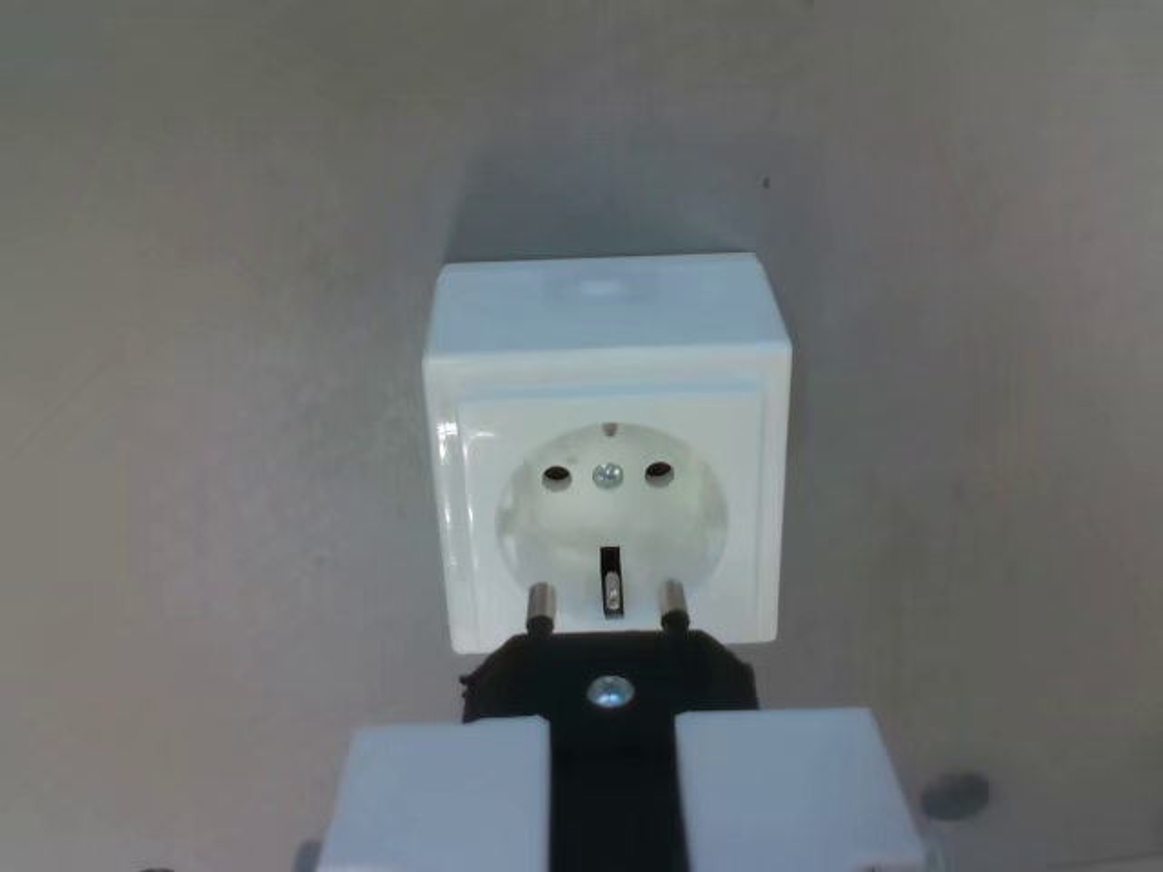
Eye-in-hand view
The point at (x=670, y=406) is 5.0 centimeters above the work surface.
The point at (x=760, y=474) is 4.9 centimeters above the work surface.
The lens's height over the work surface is 21.3 centimeters.
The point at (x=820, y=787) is 14.0 centimeters above the work surface.
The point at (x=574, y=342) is 4.2 centimeters above the work surface.
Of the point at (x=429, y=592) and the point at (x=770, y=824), the point at (x=429, y=592) is lower.
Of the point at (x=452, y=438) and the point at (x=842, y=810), the point at (x=842, y=810) is higher.
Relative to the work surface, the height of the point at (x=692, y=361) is 4.7 centimeters.
